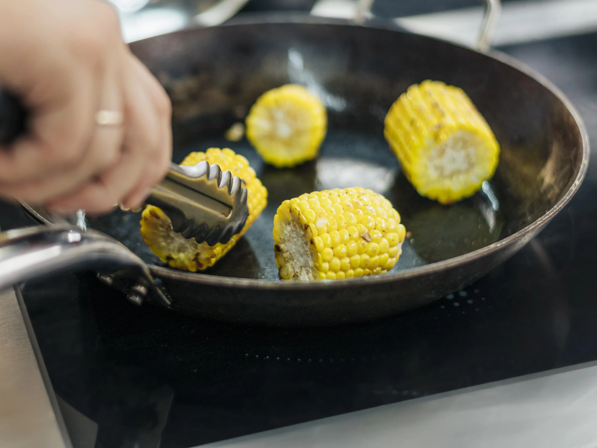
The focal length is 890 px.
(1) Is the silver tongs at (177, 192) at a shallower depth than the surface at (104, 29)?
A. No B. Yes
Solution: A.
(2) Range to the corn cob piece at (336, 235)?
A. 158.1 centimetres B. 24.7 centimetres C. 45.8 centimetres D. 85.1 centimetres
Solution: C.
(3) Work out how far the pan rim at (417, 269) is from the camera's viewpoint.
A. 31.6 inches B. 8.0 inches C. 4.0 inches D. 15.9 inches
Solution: D.
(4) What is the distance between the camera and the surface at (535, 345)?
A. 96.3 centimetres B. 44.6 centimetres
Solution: B.
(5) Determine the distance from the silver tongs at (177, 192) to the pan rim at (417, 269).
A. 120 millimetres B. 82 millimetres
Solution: A.
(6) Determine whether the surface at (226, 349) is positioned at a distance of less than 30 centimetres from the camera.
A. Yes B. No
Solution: B.
